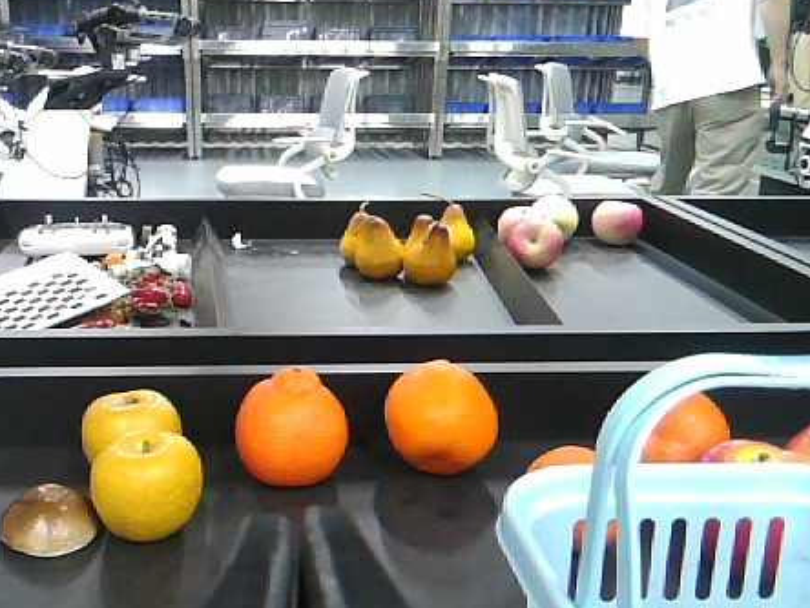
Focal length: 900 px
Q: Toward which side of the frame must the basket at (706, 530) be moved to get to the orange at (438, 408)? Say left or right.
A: left
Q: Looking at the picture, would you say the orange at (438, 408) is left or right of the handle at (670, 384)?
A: left
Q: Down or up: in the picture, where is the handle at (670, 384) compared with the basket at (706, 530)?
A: up
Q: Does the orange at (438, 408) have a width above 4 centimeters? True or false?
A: true
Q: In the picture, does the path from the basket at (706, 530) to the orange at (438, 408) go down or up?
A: up
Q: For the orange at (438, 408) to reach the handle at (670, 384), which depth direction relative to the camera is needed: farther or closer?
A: closer
